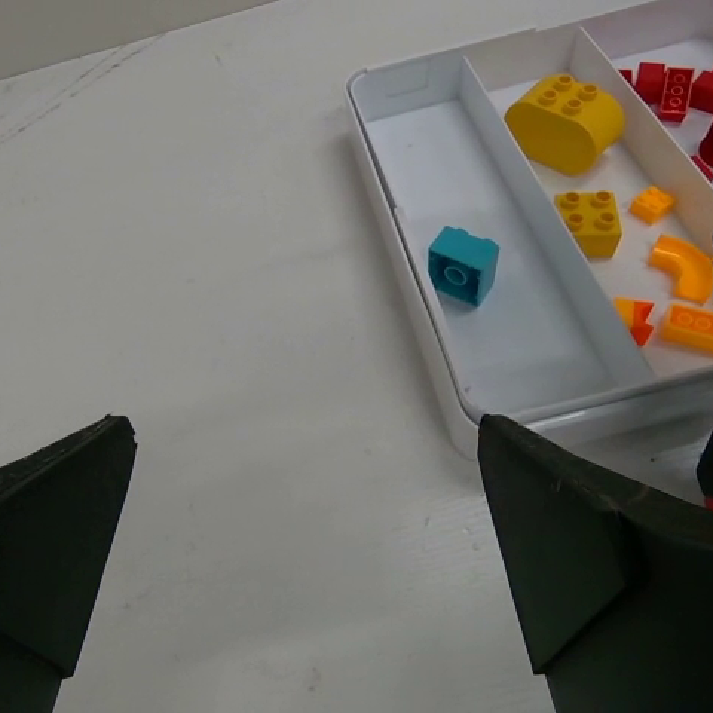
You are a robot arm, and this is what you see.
(1) Where is the small orange lego @ <694, 327> left-right relative to the gripper fingers, and how far, in centimeters?
Solution: Right: 18.8 cm
(2) The white tray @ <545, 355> within 50 cm of the fingers' ends?
Solution: Yes
(3) Along the approach vector, what's the offset from the TCP to the small orange lego @ <694, 327>, in centimeters?
Solution: 10.9 cm
